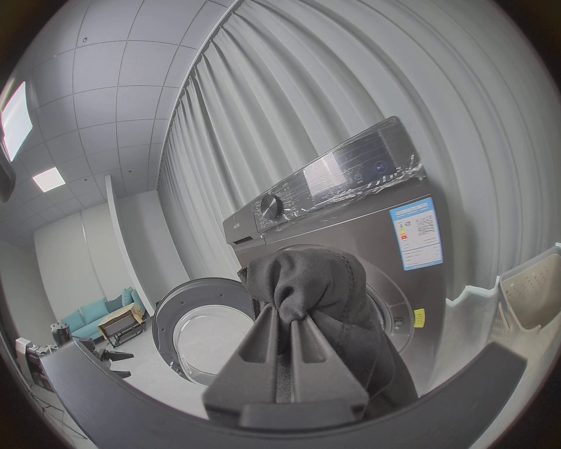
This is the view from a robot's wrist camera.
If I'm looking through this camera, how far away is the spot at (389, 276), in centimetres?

around 23.1 centimetres

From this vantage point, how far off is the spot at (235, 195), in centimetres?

around 129.9 centimetres

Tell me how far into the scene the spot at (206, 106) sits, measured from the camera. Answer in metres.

around 1.193 metres

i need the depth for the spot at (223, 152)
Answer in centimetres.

around 118.7 centimetres

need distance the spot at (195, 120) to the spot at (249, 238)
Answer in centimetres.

around 178.1 centimetres

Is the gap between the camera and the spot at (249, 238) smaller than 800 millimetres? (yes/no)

yes

